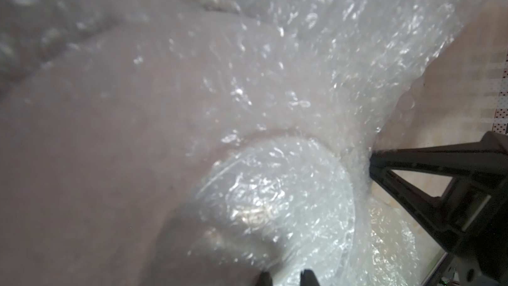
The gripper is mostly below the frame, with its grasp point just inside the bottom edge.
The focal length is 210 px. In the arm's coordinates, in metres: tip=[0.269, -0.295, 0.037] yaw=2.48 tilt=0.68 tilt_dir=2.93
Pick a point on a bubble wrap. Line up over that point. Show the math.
Bubble wrap: pixel (273, 75)
Where the gripper would land: (271, 269)
Offset right in the picture ≈ -0.001 m
Offset up in the picture ≈ 0.084 m
Picture right, in the arm's axes = (cos(yaw), sin(yaw)) = (cos(2.48), sin(2.48)) = (-0.789, 0.614)
Picture up, in the arm's axes = (-sin(yaw), cos(yaw)) = (-0.614, -0.789)
Move = offset right * picture right + offset up * picture up = -0.001 * (-0.789, 0.614) + 0.084 * (-0.614, -0.789) = (-0.051, -0.067) m
New position = tip + move = (0.269, -0.295) + (-0.051, -0.067) = (0.218, -0.362) m
Distance to move = sqrt((-0.051)^2 + (-0.067)^2) = 0.084 m
Lined up already (within 0.02 m)? 0.084 >= 0.02, so no
